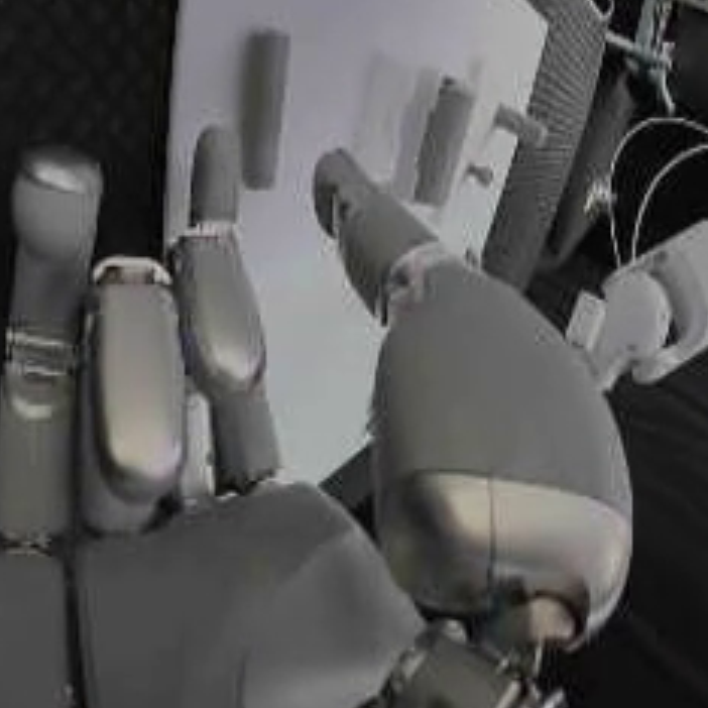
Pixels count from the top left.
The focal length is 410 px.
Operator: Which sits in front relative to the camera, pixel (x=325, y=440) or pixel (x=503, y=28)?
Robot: Looks like pixel (x=503, y=28).
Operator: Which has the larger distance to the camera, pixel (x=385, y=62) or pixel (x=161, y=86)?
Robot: It's pixel (x=385, y=62).
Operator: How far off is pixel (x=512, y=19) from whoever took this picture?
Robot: Roughly 27.2 cm from the viewpoint.
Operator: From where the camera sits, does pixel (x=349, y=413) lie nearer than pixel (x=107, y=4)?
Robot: No.
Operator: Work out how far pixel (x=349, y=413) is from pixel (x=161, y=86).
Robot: Approximately 28.7 cm.
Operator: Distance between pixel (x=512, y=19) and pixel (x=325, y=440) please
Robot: Roughly 32.6 cm.
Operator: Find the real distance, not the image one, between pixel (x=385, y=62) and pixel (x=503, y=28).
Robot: The distance is about 15.1 cm.
